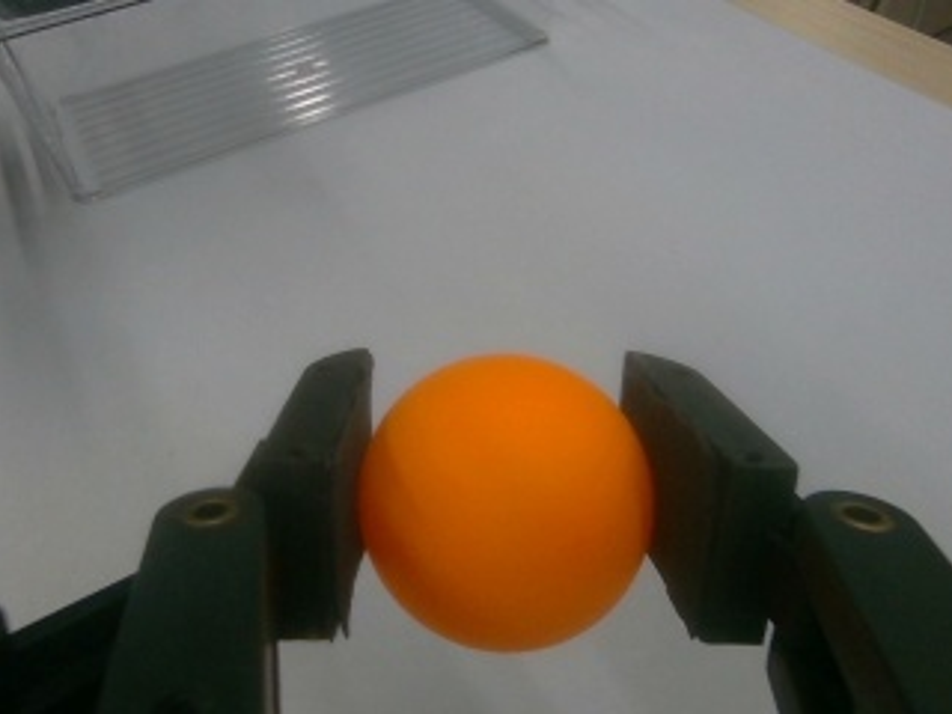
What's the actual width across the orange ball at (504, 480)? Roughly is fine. About 4 cm
